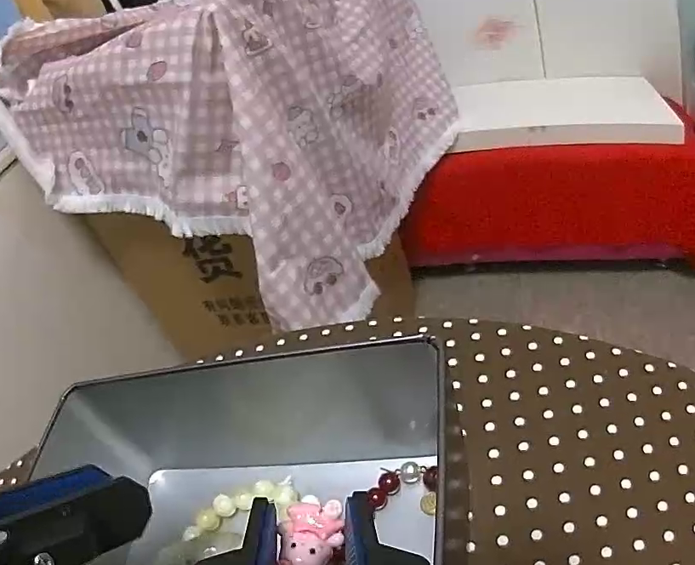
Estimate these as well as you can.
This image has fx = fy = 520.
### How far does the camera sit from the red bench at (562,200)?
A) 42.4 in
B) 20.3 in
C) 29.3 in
A

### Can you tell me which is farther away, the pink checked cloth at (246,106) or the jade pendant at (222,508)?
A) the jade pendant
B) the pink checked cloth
B

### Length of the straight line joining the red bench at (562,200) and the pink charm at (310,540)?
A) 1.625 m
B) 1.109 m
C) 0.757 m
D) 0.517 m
B

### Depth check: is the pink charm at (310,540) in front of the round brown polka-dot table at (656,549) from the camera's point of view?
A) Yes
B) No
A

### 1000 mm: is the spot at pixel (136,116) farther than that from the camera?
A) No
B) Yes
A

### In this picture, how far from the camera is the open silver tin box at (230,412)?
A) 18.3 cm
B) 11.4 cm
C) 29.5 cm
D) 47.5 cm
A

